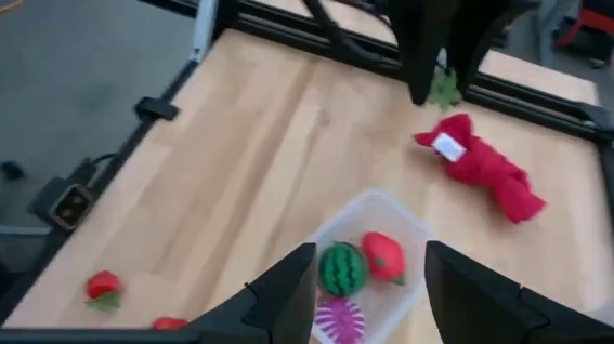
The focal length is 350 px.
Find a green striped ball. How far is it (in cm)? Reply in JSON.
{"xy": [342, 261], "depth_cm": 38.9}
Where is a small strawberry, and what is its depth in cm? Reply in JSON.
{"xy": [104, 286], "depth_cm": 36.8}
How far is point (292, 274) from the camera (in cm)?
8.0
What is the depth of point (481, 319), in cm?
7.1
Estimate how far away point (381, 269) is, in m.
0.41
